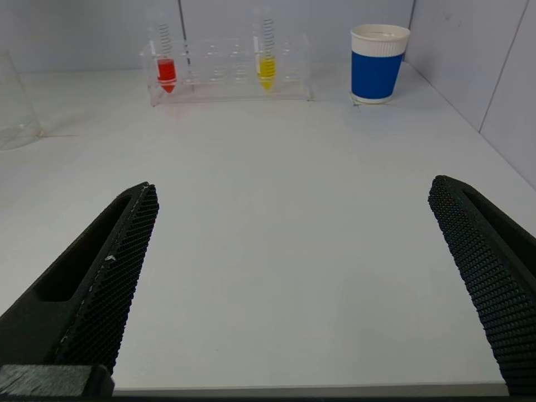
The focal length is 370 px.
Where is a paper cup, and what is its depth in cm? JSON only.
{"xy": [378, 39], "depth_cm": 45.4}
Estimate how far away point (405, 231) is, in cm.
31.0
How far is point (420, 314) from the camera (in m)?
0.24
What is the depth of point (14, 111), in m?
0.44
